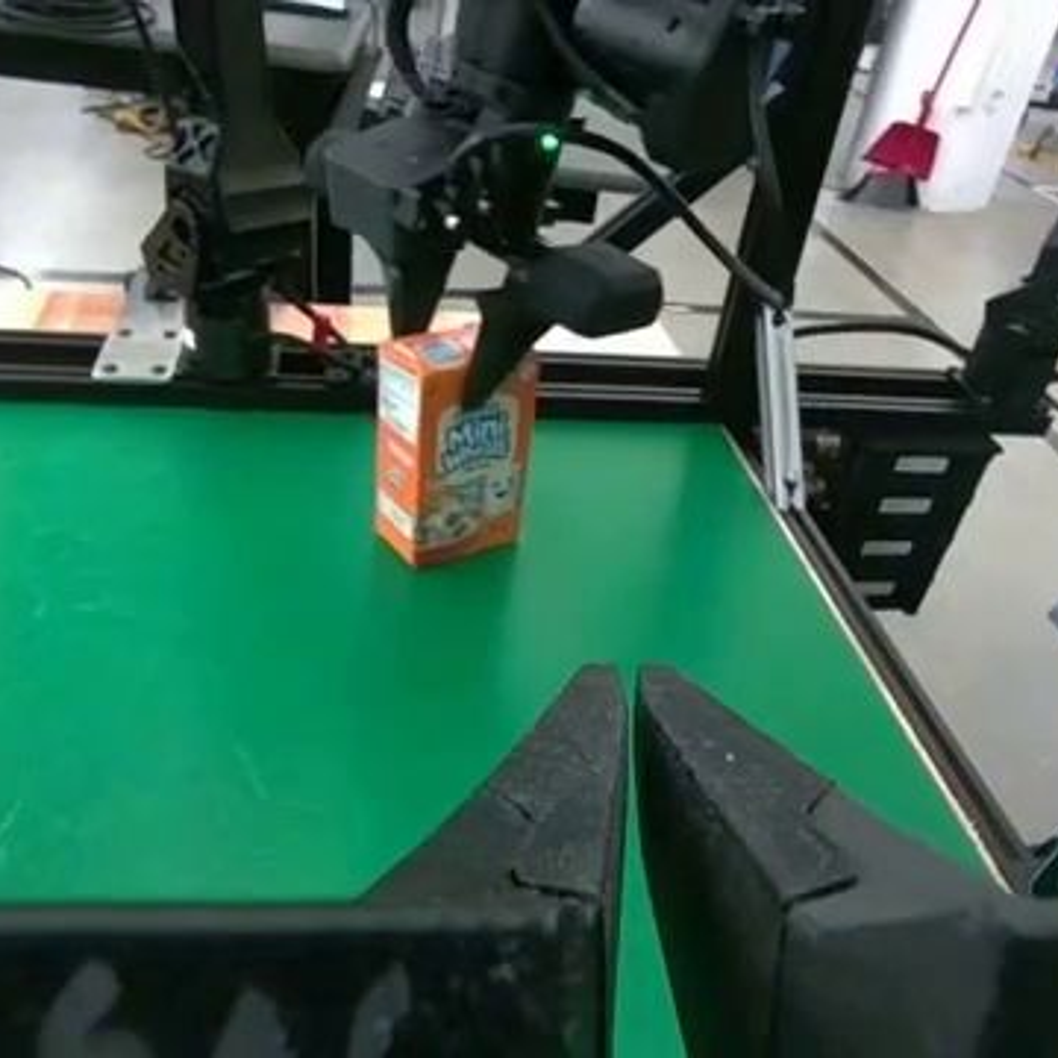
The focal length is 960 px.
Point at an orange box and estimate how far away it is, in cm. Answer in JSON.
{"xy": [454, 454], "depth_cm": 50.9}
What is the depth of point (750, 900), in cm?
6.5
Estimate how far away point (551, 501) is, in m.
0.605
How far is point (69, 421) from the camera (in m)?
0.603
